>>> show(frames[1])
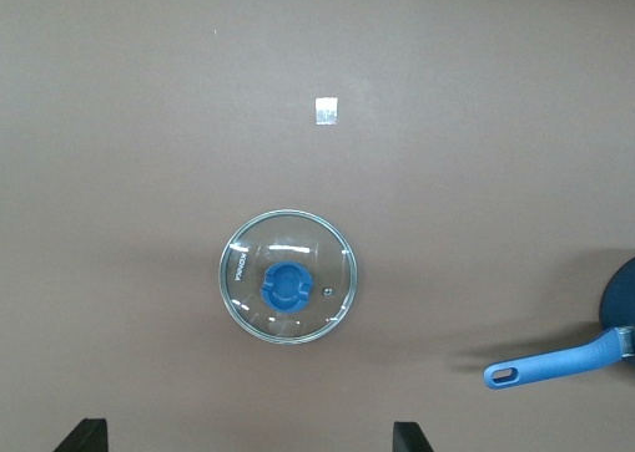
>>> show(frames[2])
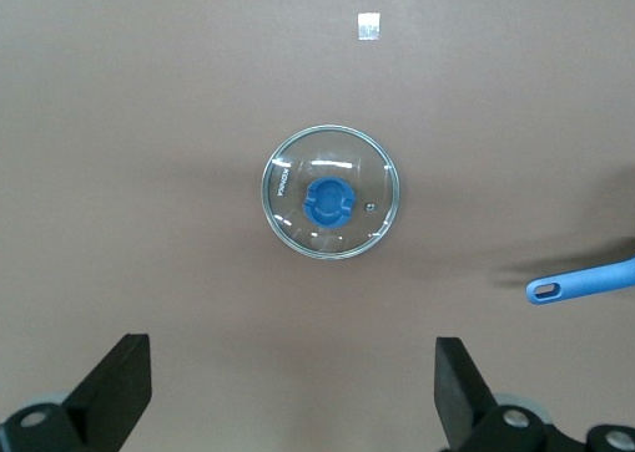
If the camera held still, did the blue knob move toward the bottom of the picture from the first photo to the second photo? No.
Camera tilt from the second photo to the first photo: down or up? Up.
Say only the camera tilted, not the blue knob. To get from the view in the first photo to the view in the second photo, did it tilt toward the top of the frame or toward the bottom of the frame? Toward the bottom of the frame.
